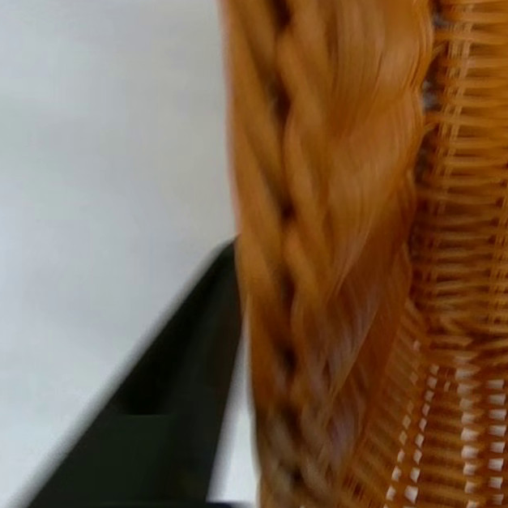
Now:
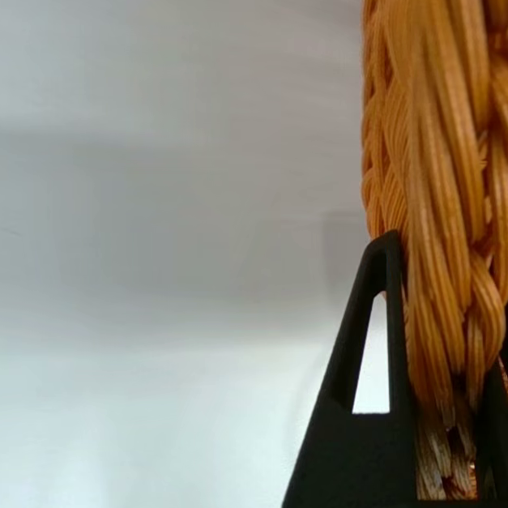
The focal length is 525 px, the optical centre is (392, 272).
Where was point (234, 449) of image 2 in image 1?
out of view
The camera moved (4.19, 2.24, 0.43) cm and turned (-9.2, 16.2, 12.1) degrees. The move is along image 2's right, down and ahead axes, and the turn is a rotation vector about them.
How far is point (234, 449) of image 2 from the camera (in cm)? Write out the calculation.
In image 1: out of view, so can't triangulate
Depth: about 26.9 cm
